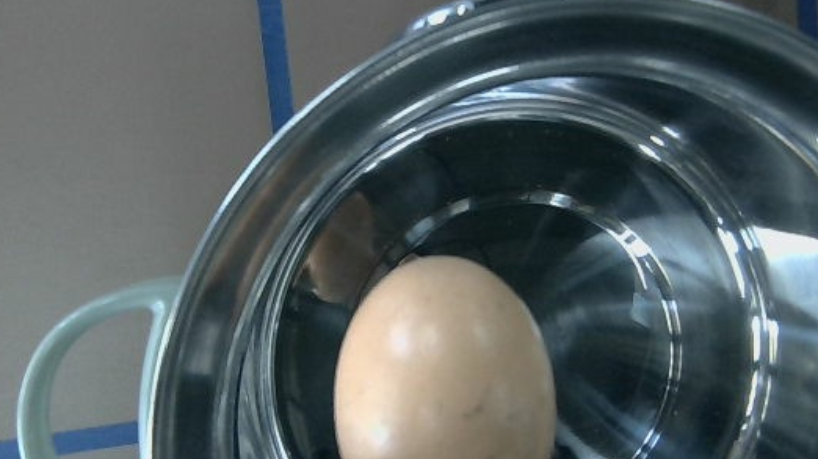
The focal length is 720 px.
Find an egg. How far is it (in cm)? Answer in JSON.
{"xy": [445, 384], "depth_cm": 14.0}
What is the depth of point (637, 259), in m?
0.297
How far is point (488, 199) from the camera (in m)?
0.290
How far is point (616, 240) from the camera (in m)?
0.297
